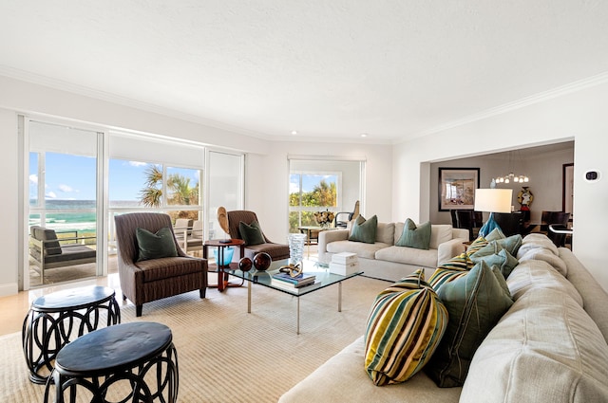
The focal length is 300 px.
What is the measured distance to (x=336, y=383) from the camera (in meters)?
1.11

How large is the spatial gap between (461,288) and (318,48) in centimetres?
229

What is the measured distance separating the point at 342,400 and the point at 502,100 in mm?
4372

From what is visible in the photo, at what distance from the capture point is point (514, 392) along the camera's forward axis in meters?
0.61

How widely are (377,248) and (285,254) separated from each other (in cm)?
139

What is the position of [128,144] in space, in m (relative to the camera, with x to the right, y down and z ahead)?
(-3.63, -1.18, 6.12)

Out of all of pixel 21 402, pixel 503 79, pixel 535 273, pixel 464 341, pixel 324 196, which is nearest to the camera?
pixel 464 341

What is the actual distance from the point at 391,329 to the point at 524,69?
3.27 meters

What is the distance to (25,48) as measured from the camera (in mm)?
2715

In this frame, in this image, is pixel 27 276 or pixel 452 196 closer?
pixel 27 276

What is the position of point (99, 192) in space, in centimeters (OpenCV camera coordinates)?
(-290, -13, 419)

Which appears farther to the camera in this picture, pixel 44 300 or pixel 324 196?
pixel 324 196

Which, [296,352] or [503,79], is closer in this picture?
[296,352]

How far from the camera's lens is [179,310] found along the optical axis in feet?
9.96

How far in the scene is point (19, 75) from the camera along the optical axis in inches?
128

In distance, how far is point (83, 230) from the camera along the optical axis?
411 cm

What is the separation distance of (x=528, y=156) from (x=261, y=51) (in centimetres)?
837

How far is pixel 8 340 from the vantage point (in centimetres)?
237

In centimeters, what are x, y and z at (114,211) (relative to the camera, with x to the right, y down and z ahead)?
(-359, 20, 560)

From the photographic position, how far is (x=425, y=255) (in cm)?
394

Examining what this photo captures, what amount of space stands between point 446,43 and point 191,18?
2064 millimetres

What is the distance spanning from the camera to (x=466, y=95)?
3764 millimetres

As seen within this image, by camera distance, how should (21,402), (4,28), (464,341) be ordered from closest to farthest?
(464,341)
(21,402)
(4,28)
